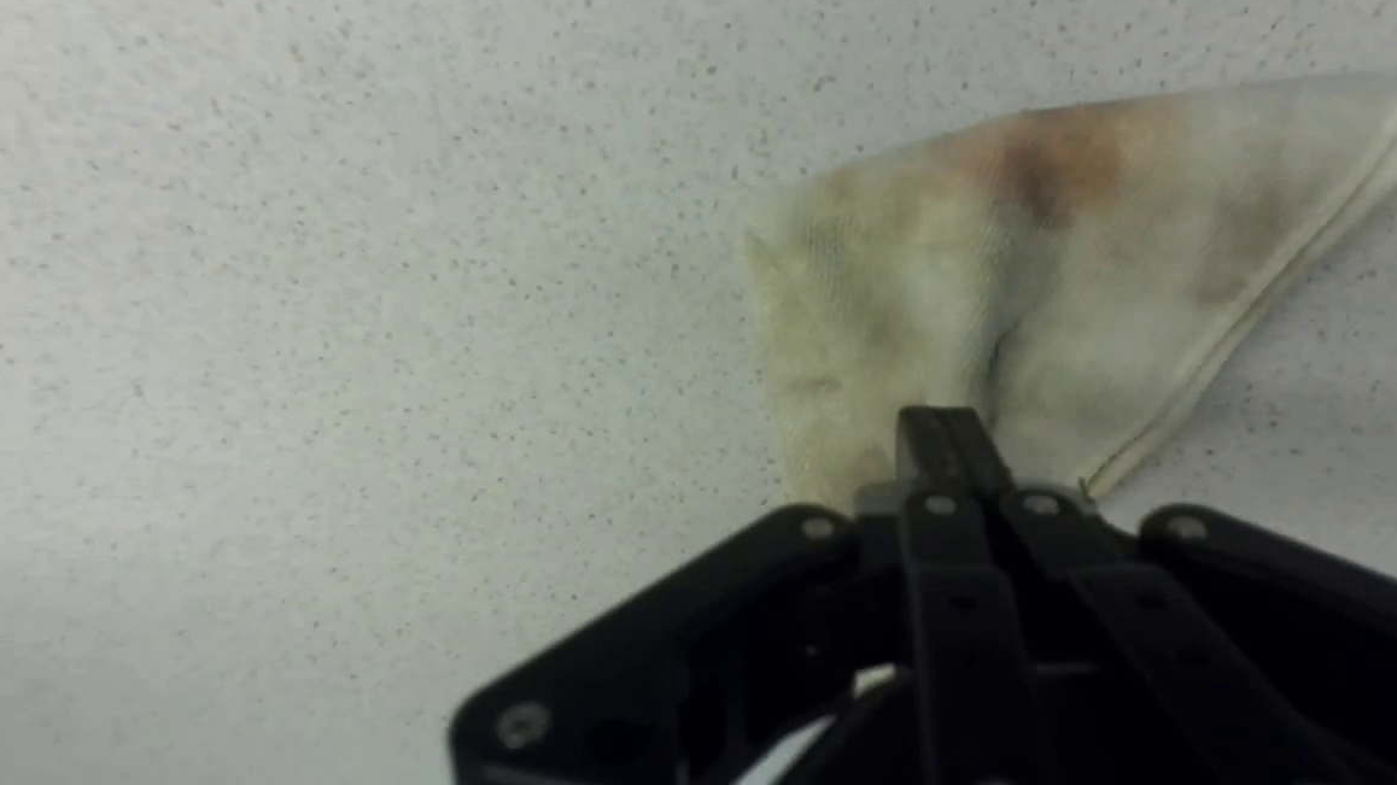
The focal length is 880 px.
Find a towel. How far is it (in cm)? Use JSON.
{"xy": [1027, 270], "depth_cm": 27.4}
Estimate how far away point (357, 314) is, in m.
0.306
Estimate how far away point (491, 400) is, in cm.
31.5
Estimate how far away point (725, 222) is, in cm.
28.2
